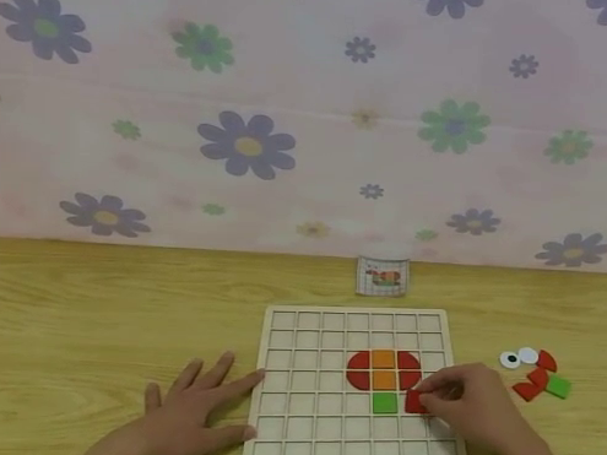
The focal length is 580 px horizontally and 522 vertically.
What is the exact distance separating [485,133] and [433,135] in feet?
0.178

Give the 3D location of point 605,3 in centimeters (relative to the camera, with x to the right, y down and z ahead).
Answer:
(25.9, -21.6, 46.0)

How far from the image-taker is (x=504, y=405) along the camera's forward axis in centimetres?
51.6

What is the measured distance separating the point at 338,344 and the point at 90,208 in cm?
34.0

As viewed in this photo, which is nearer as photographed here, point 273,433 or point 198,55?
point 198,55

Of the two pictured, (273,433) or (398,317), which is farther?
(398,317)

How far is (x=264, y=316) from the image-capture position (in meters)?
0.711

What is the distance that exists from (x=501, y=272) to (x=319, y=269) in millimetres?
252

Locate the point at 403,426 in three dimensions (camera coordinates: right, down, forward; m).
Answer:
(0.105, 0.234, 0.599)

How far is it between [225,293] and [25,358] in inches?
8.37

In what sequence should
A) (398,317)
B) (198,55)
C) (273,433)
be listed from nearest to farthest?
(198,55), (273,433), (398,317)

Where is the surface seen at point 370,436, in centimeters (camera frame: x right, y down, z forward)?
(6.9, 24.1, 59.3)

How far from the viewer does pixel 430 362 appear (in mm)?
648

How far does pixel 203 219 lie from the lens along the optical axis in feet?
2.403

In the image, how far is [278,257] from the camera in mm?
791

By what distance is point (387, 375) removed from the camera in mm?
643

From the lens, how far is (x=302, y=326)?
69.7 centimetres

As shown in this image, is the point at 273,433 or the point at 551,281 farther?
the point at 551,281

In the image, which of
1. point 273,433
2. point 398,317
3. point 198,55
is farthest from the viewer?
point 398,317

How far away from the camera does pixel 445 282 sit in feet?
2.469

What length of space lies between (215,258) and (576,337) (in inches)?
18.98

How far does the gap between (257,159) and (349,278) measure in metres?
0.225

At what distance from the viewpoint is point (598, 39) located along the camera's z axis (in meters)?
0.486
